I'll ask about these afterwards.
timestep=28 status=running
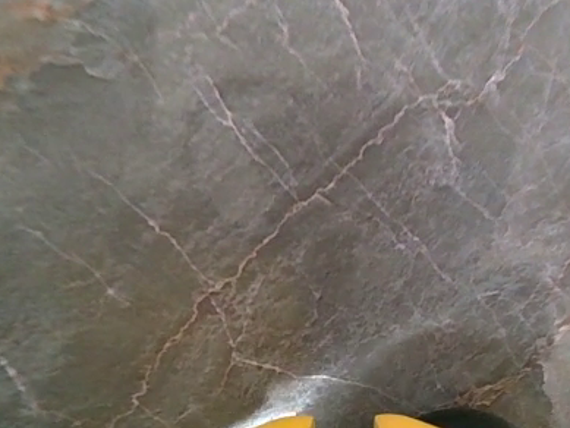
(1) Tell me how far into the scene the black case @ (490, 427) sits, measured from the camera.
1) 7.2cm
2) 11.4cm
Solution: 2
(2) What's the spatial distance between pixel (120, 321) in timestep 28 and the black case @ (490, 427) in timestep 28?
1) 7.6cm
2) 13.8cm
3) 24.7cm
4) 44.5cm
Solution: 1
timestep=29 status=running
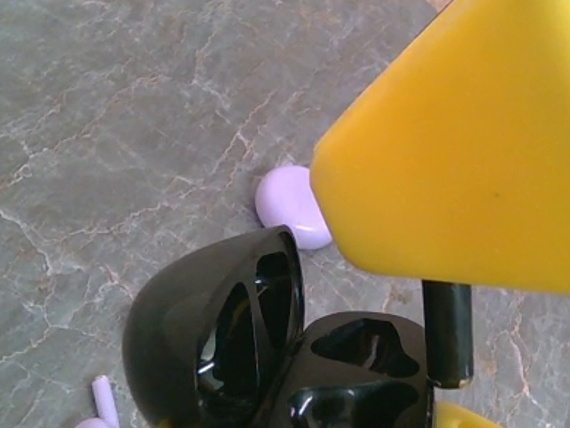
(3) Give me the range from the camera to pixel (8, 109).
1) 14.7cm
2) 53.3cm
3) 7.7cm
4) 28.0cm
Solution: 4
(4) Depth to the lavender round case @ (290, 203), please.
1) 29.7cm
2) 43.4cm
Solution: 1
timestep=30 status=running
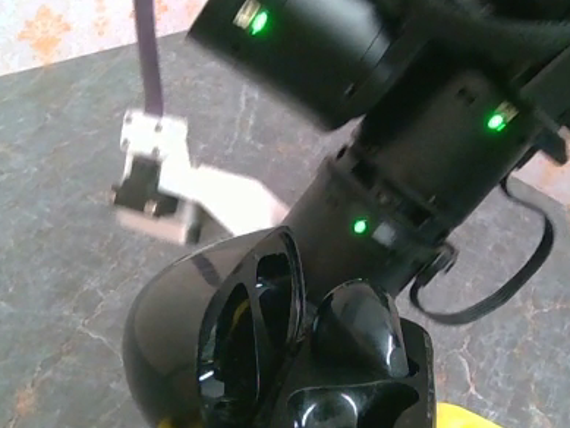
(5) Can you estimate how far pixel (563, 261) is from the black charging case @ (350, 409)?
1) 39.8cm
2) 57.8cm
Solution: 2
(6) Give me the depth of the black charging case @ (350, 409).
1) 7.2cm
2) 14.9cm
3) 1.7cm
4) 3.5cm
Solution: 1
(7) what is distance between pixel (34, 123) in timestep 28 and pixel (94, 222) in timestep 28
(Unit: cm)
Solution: 1.5cm
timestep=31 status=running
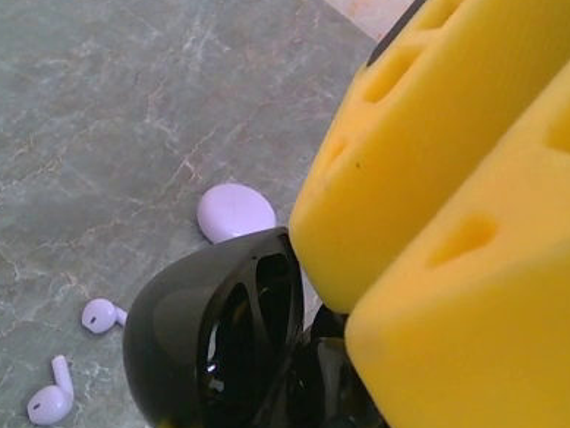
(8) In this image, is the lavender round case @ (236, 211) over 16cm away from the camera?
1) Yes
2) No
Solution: 1
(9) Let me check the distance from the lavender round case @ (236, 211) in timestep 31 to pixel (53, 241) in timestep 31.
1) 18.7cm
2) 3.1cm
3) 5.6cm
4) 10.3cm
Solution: 4
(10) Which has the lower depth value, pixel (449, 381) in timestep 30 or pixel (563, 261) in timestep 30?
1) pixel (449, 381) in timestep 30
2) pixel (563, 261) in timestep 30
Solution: 1
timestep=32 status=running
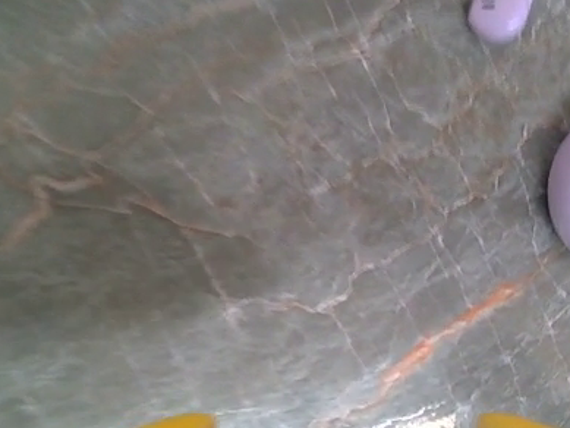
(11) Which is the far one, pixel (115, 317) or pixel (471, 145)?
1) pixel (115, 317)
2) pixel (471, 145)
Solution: 2
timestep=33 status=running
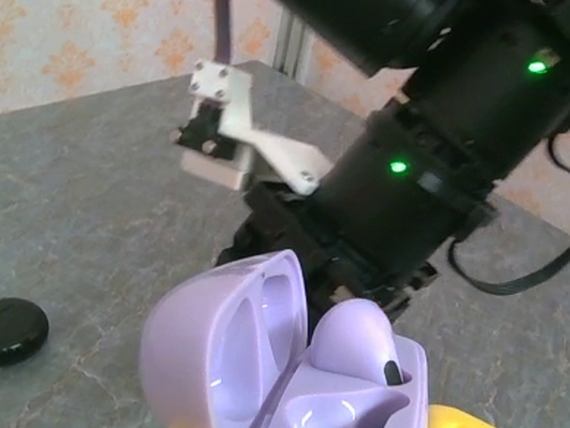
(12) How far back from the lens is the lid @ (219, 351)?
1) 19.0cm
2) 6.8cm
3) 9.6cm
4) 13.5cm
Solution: 2
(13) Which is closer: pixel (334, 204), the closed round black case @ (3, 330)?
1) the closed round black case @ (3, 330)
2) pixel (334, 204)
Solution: 2
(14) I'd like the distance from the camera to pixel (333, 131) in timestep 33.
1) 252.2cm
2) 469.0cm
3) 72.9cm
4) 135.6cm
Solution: 3
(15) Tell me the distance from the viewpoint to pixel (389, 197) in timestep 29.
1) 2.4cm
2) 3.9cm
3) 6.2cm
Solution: 3
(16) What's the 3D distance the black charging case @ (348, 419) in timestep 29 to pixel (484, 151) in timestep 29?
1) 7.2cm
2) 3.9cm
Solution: 2
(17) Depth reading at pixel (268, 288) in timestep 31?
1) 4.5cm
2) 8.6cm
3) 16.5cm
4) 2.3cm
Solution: 2
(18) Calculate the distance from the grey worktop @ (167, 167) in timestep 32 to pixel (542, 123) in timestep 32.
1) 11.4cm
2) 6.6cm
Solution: 1
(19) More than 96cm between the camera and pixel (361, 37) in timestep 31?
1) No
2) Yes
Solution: 1
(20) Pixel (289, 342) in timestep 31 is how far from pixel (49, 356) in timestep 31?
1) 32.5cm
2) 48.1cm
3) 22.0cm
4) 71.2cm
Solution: 3
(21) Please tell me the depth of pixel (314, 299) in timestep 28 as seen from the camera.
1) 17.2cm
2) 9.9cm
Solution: 2
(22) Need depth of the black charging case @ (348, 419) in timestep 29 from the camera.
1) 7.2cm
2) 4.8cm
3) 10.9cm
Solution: 1
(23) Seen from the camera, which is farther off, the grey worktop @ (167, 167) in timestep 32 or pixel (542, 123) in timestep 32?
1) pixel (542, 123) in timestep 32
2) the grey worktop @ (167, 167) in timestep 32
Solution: 1
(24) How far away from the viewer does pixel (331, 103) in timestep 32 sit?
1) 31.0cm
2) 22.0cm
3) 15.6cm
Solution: 3
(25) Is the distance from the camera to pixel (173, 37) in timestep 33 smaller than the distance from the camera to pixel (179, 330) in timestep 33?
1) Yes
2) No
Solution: 2
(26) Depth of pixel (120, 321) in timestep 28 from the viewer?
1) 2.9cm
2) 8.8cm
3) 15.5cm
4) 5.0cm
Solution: 2
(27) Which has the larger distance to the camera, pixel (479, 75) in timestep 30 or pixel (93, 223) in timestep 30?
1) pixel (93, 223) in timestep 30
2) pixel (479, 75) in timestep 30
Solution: 1
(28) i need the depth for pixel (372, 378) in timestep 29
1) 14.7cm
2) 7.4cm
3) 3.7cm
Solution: 2
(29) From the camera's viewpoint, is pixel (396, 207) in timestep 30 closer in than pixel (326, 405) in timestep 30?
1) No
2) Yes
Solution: 1
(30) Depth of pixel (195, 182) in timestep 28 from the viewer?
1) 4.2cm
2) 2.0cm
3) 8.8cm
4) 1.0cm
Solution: 3
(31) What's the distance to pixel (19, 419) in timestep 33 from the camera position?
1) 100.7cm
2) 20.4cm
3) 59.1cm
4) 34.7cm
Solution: 4
